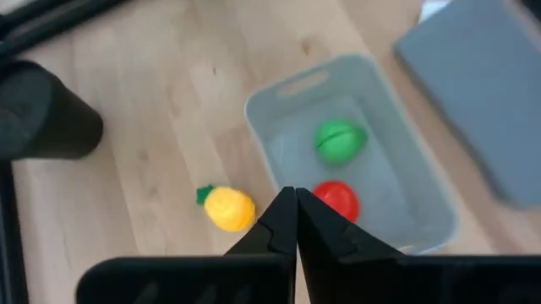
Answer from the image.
[INFO] point [479, 91] depth (from camera): 30 centimeters.
[INFO] true distance point [99, 13] to point [479, 91]: 54 centimeters.
[INFO] extra camera distance point [73, 113] compared to point [345, 229]: 26 centimeters.
